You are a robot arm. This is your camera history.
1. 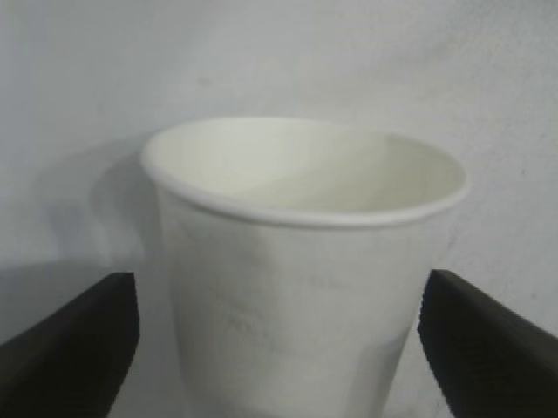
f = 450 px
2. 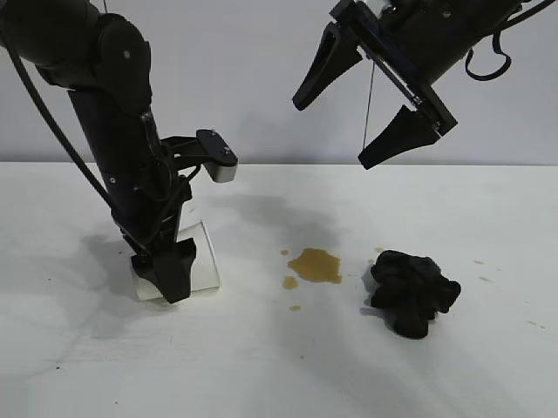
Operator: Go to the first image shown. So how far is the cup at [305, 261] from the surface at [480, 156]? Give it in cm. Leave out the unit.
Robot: 8.3
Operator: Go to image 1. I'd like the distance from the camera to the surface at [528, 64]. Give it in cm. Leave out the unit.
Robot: 12.6
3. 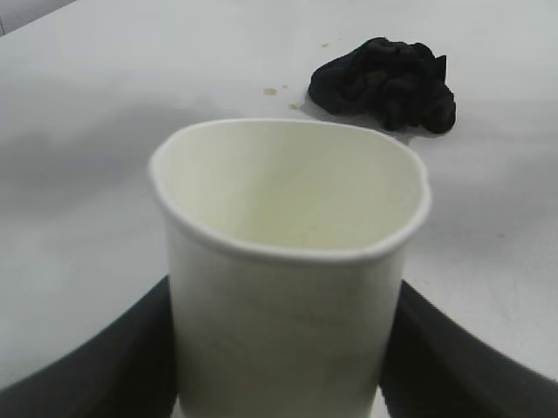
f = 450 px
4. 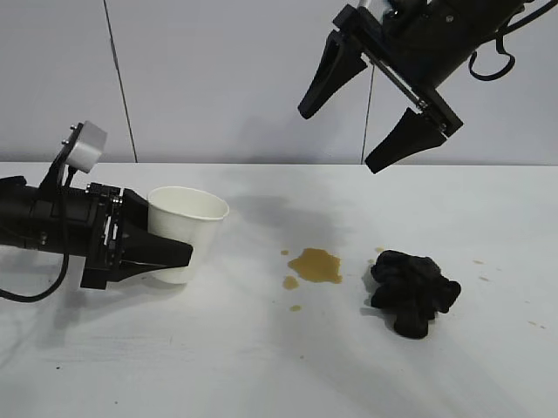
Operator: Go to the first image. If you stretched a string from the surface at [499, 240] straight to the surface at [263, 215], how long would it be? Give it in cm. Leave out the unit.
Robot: 9.8
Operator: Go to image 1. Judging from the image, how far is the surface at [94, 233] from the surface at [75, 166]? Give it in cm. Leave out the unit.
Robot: 2.2
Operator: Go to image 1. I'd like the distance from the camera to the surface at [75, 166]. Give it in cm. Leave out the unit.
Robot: 13.6
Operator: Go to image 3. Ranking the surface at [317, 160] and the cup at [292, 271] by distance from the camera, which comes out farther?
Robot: surface at [317, 160]
